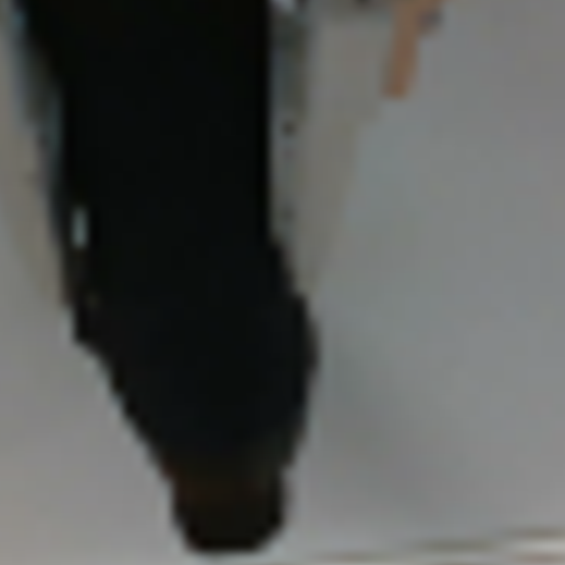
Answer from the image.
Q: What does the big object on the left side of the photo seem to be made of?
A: Possibly dark plastic or metal
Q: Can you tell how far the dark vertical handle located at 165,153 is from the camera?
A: Depth: 182 mm.
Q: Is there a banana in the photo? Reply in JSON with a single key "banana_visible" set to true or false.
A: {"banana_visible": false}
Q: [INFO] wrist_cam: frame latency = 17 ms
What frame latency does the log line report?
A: The log line reports a frame latency of 17 ms.
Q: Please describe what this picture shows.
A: A blurry close-up shows a large black object that narrows toward the bottom, in front of a plain grey surface, with a small tan or orange piece near the top.
